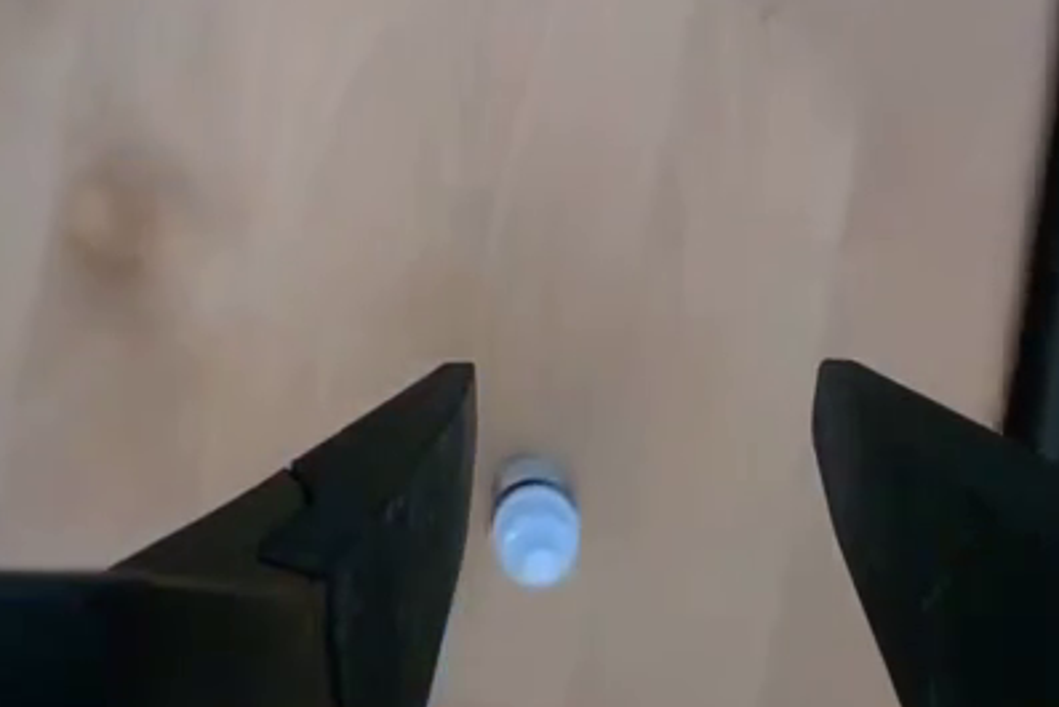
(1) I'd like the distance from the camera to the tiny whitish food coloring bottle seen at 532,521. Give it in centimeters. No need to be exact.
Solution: Approximately 18 cm.
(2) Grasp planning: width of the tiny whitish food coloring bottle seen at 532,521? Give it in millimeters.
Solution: Approximately 19 mm.
